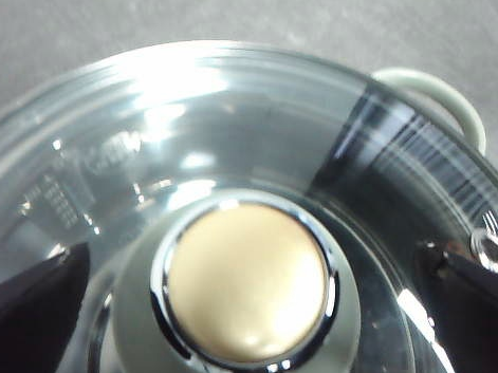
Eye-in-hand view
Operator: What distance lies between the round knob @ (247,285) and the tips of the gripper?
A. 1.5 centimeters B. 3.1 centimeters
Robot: A.
